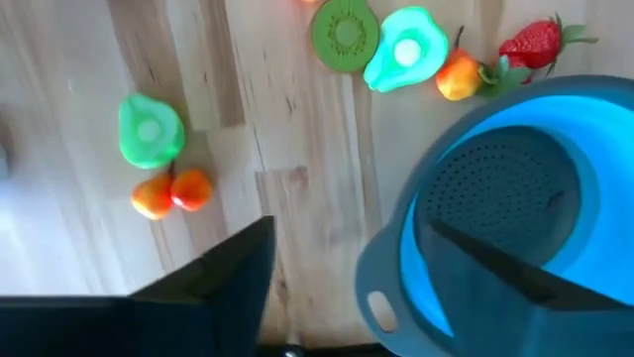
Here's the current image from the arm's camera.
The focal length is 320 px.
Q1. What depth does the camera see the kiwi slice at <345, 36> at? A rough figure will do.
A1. 0.21 metres

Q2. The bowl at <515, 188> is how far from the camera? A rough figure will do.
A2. 0.26 metres

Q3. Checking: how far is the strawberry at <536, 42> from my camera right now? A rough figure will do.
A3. 0.22 metres

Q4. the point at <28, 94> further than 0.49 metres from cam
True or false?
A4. false

